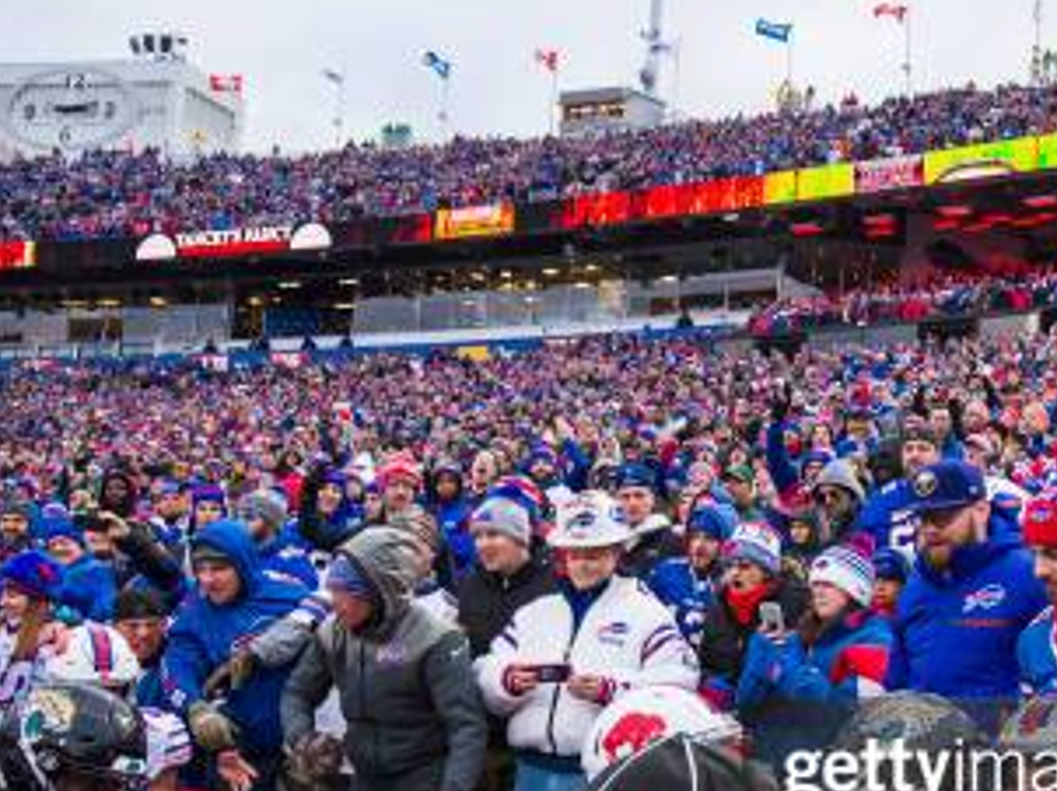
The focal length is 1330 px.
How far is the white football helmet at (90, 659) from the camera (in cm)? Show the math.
Opposite edges: (40, 652), (142, 672)
Physical size ≈ 35.9 cm
Apparent size = sqrt((142 - 40)^2 + (672 - 652)^2) = 104 px
Distance from the camera = focal length * physical size / apparent size = 1330 * 35.9 / 104 = 459.1 cm
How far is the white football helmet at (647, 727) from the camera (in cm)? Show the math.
Opposite edges: (581, 762), (741, 727)
Physical size ≈ 32.5 cm
Apparent size = sqrt((741 - 581)^2 + (762 - 727)^2) = 164 px
Distance from the camera = focal length * physical size / apparent size = 1330 * 32.5 / 164 = 263.6 cm
